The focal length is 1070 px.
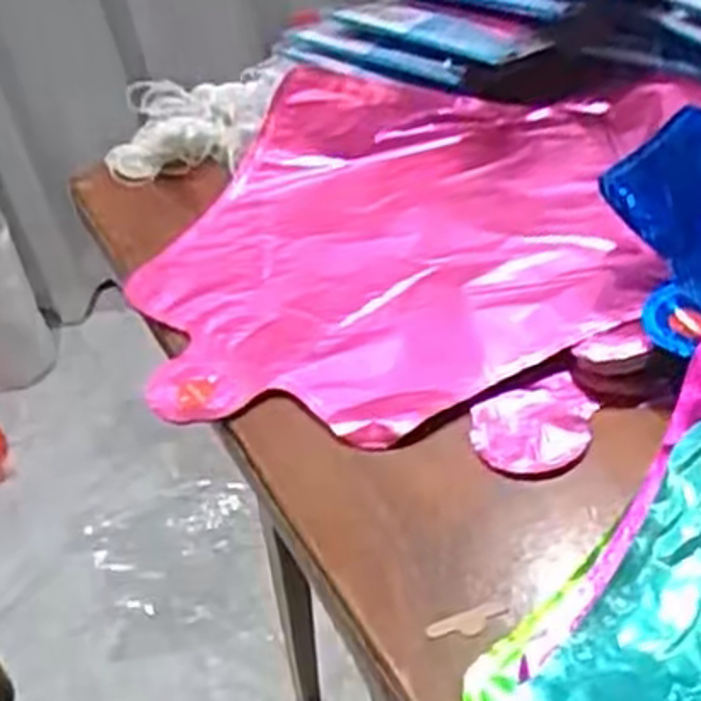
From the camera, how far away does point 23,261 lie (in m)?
1.806

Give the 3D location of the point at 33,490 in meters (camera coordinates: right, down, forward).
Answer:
(-0.446, 0.203, 1.602)

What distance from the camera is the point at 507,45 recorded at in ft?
1.841

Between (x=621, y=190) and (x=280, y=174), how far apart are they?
0.558 feet

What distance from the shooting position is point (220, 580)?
4.424ft

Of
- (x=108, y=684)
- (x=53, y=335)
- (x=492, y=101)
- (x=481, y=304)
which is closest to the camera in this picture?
(x=481, y=304)

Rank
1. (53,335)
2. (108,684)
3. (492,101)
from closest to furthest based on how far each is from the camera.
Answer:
(492,101)
(108,684)
(53,335)

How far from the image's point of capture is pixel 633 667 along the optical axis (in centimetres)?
30.3

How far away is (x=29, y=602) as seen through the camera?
1.403 metres

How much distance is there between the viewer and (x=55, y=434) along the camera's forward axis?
5.419 feet

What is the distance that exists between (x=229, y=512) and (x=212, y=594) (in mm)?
132

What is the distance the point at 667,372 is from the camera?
395mm

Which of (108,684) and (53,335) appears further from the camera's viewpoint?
(53,335)

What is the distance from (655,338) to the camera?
1.312ft

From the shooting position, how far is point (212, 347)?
0.449 meters

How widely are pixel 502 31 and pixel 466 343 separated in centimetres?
22.0

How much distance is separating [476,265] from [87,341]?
1.401 m

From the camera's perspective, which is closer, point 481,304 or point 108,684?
point 481,304

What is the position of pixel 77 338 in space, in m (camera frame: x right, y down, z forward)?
(-0.428, -0.016, 1.799)

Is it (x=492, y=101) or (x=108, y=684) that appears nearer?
(x=492, y=101)

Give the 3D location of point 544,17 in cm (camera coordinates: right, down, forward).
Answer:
(10.3, -17.5, 56.9)

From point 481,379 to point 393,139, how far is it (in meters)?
0.183

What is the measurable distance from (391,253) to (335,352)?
66 mm
